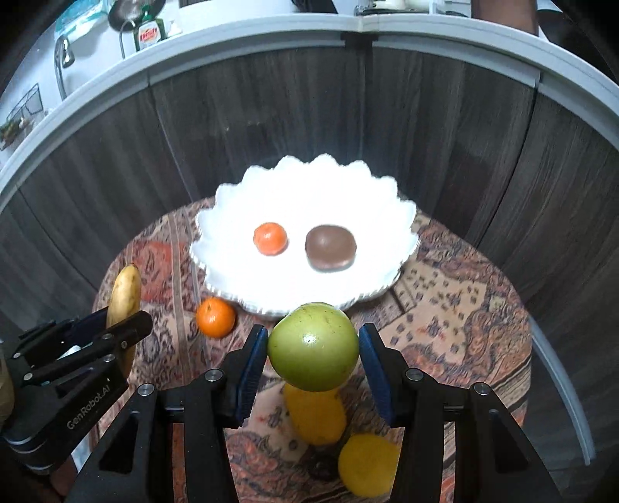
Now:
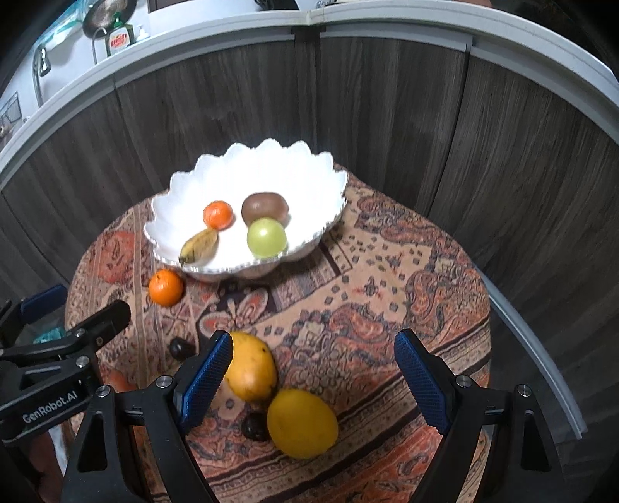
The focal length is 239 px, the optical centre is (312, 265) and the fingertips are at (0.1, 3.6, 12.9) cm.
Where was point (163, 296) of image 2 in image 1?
[214, 328]
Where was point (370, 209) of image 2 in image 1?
[430, 241]
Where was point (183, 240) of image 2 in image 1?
[232, 265]
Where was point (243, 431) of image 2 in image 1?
[307, 472]
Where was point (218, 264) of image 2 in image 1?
[274, 295]
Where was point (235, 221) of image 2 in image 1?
[288, 247]
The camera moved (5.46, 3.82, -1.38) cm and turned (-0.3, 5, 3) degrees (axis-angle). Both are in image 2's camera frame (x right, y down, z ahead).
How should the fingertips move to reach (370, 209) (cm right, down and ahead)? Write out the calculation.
In image 1: (430, 241)
Lens distortion: too large to triangulate
Depth by eye ≈ 34.3 cm
Right of the camera ≈ 8.6 cm
Down from the camera ≈ -8.4 cm
From the fingertips = (right, down, depth) - fingertips = (8.6, -8.4, 34.3) - (0.1, 3.6, 12.9) = (8.5, -12.0, 21.4) cm
Between the fingers? no
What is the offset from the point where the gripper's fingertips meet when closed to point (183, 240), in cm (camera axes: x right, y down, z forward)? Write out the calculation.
In image 1: (232, 265)
Lens distortion: too large to triangulate
Depth by eye ≈ 30.7 cm
Right of the camera ≈ -18.6 cm
Down from the camera ≈ -3.6 cm
From the fingertips = (right, down, depth) - fingertips = (-18.6, -3.6, 30.7) - (0.1, 3.6, 12.9) = (-18.7, -7.2, 17.8) cm
Between the fingers? no
